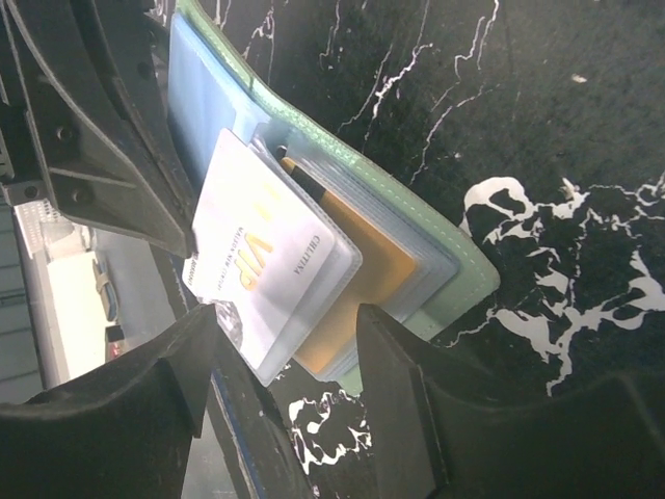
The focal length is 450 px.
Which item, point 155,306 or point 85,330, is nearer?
point 155,306

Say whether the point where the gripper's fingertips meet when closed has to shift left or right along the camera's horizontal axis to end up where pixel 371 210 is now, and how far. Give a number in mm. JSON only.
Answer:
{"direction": "right", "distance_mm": 27}

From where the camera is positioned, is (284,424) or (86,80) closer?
(86,80)

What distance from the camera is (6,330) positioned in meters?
2.04

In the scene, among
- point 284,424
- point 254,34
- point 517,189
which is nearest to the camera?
point 517,189

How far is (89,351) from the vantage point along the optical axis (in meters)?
2.10

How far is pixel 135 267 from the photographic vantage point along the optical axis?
0.60 meters

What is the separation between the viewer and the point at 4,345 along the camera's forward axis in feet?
6.55

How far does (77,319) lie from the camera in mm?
2165

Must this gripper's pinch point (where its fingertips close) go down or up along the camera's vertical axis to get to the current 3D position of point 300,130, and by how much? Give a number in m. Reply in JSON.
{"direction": "up", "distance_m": 0.059}

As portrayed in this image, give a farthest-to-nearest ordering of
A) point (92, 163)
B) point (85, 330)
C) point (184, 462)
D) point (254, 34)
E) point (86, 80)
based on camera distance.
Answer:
1. point (85, 330)
2. point (254, 34)
3. point (92, 163)
4. point (86, 80)
5. point (184, 462)

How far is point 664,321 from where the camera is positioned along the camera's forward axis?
0.11m

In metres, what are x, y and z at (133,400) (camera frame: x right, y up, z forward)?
(-0.032, -0.024, 0.070)

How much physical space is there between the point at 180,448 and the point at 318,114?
0.484 ft

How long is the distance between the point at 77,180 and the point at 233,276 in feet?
0.31

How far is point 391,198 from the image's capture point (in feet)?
0.46

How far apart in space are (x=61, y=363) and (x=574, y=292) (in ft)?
7.92

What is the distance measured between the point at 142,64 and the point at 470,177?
14.2 cm

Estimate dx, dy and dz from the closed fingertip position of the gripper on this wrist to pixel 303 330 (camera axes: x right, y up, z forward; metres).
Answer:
(0.006, -0.007, 0.006)

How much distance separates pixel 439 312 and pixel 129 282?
2.012ft

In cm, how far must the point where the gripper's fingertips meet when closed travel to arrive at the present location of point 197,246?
5.1

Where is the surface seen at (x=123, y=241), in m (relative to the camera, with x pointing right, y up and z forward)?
(-0.311, 0.012, 0.642)

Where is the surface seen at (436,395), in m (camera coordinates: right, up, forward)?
(0.016, -0.023, 0.072)

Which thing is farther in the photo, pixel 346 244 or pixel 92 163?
pixel 92 163

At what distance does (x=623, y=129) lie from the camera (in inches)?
4.19

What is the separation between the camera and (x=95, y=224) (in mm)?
196

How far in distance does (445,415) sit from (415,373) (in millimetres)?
18
